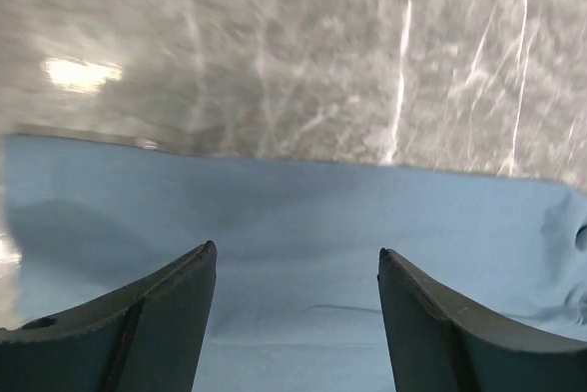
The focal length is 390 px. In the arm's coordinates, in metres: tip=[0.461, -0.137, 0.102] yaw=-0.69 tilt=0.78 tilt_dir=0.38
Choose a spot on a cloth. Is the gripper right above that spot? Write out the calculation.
Cloth: at (294, 368)
Where the gripper would land: (240, 210)
Offset right in the image ≈ 0.035 m
Offset up in the image ≈ -0.115 m
Image right, in the arm's axes = (cos(yaw), sin(yaw)) = (cos(-0.69), sin(-0.69)) = (0.771, -0.637)
Image up, in the arm's axes = (-sin(yaw), cos(yaw)) = (0.637, 0.771)
Move = offset right × image right + offset up × image up = 0.035 × (0.771, -0.637) + (-0.115) × (0.637, 0.771) = (-0.046, -0.111) m
Goal = tip + move = (0.461, -0.137) + (-0.046, -0.111) = (0.415, -0.248) m
Length of the move = √((-0.046)² + (-0.111)²) = 0.120 m
Lined up (within 0.02 m)? 0.120 ≥ 0.02, so no
